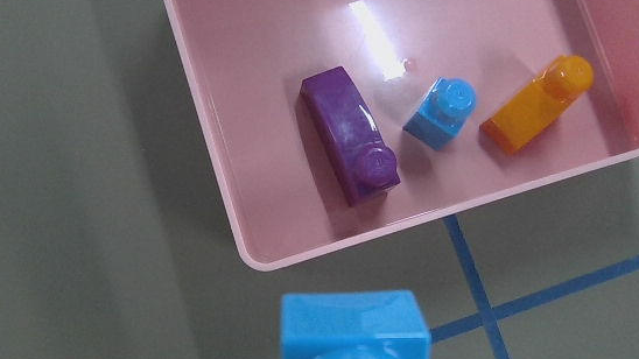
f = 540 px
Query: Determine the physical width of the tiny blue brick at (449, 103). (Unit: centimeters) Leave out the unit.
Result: 3.0
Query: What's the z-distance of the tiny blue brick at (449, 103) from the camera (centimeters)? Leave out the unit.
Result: 34.9
